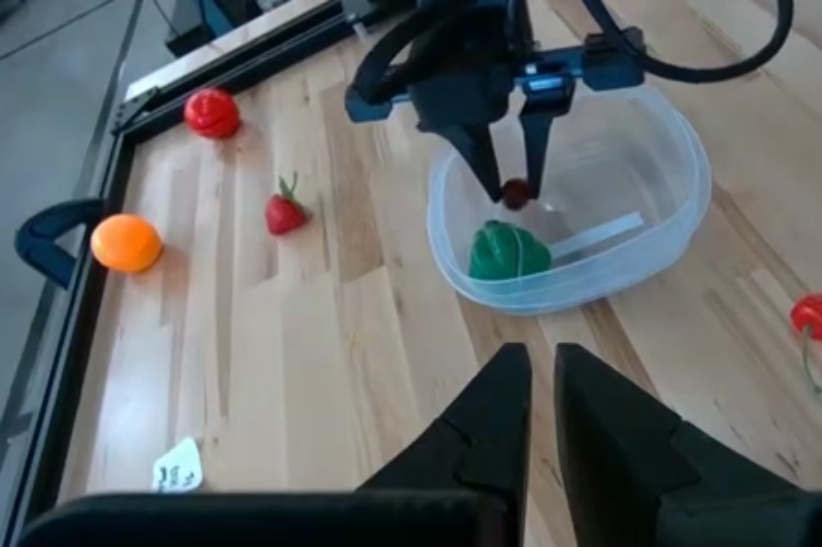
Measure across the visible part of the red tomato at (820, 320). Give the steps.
Physical size ≈ 2.3 cm
Endpoints: (820, 293), (820, 339)
Size in the image = 339 − 293 = 46 px
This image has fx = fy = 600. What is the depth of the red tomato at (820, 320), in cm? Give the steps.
Depth = focal length × physical size ÷ size in the image = 600 × 2.3 ÷ 46 = 30.0 cm
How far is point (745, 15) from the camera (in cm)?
47.1
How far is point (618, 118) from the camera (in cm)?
43.4
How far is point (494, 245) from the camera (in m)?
0.359
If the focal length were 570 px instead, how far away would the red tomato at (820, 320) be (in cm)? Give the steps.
Depth = focal length × physical size ÷ size in the image = 570 × 2.3 ÷ 46 = 28.5 cm
